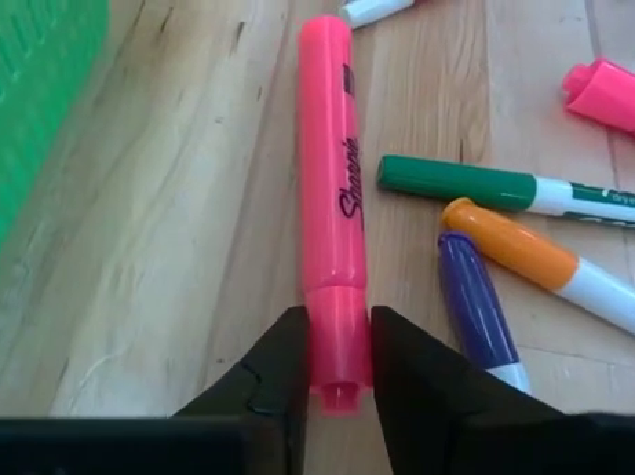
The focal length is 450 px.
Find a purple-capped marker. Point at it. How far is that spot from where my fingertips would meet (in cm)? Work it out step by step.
Where the fingertips would meet: pixel (343, 329), depth ≈ 11.0 cm
Purple-capped marker: pixel (480, 298), depth ≈ 11.6 cm
Forward = object depth − fingertip depth = 11.6 − 11.0 = 0.6 cm
Right of the fingertips ≈ 3.6 cm
Down from the fingertips ≈ -0.7 cm
Straight-line distance = √(forward² + right² + down²) = √(0.6² + 3.6² + (-0.7)²) = 3.7 cm
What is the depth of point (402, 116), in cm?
15.3
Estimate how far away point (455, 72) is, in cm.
16.4
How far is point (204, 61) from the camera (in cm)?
15.4
